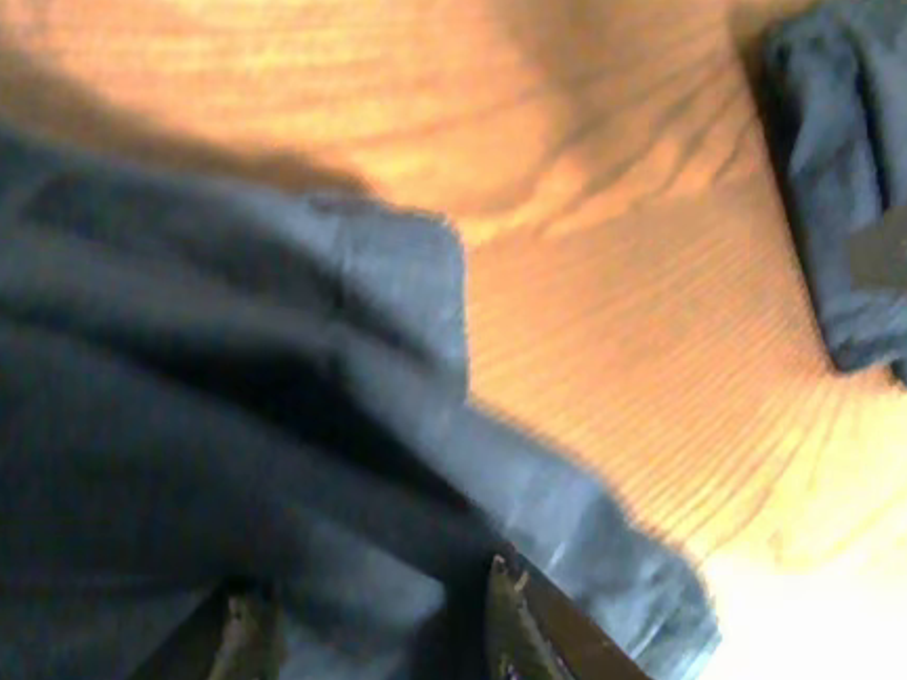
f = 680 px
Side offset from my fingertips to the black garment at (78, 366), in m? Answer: About 0.062 m to the left.
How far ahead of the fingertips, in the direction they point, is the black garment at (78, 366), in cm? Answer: Around 5.2 cm forward.
